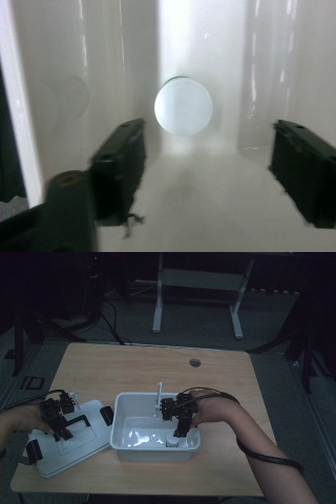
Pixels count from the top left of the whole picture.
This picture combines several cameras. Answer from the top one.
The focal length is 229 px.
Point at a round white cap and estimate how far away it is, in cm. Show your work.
Location: (183, 106)
Endpoints: (154, 106), (212, 106)
Size in pixels = 212 - 154 = 58 px
True size ≈ 4.3 cm
Depth = focal length · true size / size in pixels = 229 · 4.3 / 58 = 17.0 cm
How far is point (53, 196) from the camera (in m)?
0.063
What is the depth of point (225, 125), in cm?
22.6
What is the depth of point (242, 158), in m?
0.234
